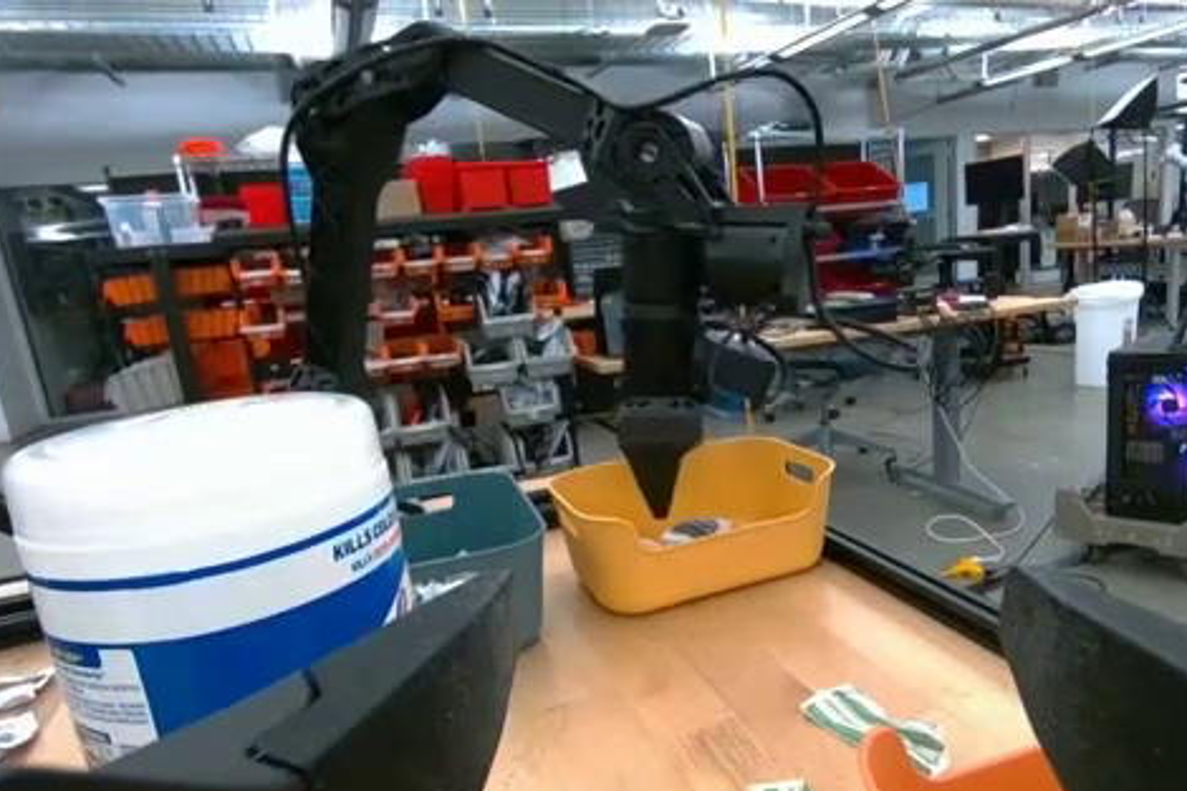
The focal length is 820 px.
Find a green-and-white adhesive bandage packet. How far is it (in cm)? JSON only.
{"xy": [844, 711], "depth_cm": 43.7}
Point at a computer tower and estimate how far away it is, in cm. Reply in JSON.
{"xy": [1170, 382], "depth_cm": 224.8}
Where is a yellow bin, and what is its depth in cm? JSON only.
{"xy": [756, 481], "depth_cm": 70.2}
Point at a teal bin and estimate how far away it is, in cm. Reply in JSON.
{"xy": [476, 526], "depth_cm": 68.0}
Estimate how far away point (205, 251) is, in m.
1.998
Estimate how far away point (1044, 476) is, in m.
3.217
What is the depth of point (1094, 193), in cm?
478.6
